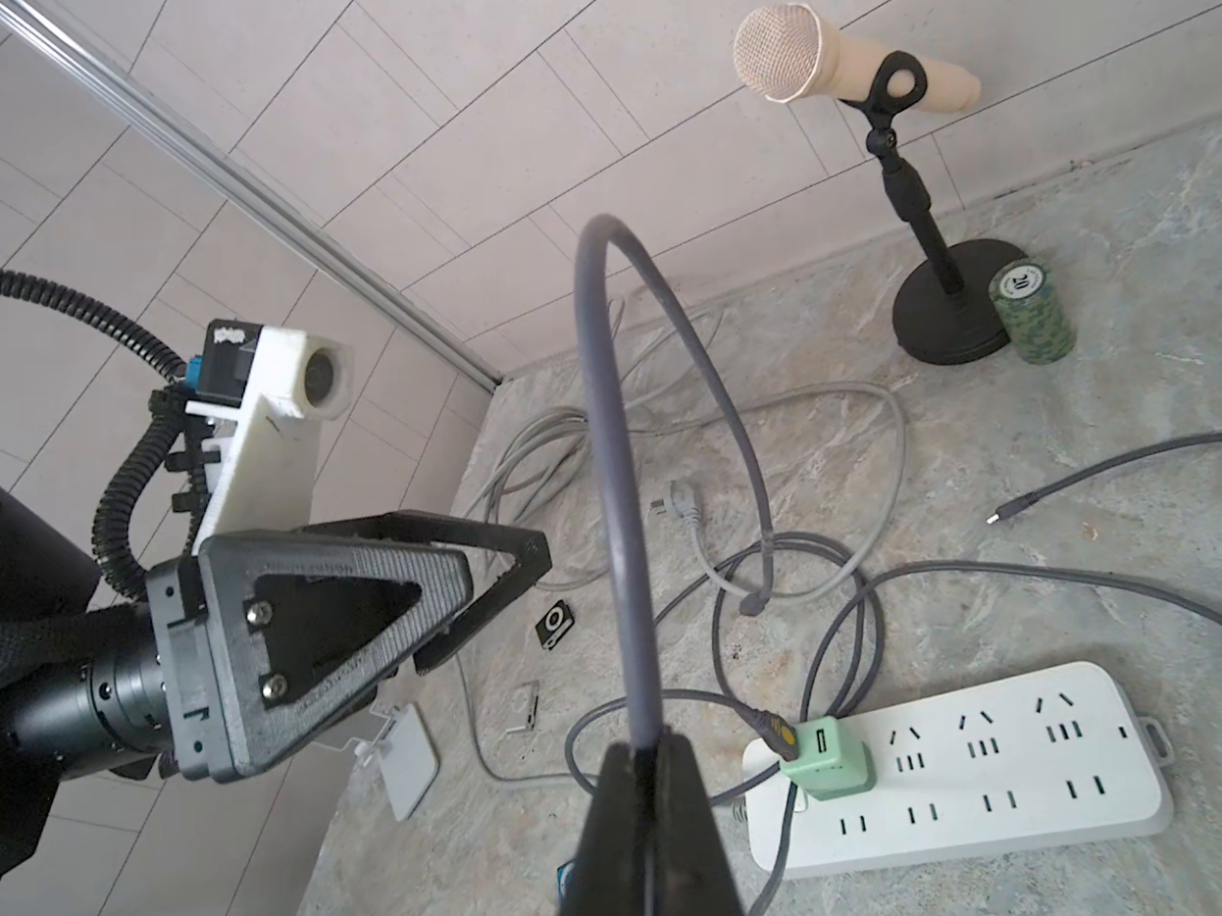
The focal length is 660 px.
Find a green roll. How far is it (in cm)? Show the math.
Pixel: (1022, 289)
Edge pixels: (1009, 264), (1055, 361)
Span in the image = √((1055 - 1009)² + (361 - 264)²) = 107 px
Physical span ≈ 7.6 cm
Distance from the camera = focal length × physical span / span in the image = 660 × 7.6 / 107 = 46.9 cm
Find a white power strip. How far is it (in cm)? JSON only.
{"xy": [1015, 763], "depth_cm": 35.4}
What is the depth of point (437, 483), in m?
0.992
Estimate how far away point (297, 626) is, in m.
0.216
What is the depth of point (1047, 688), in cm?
36.1
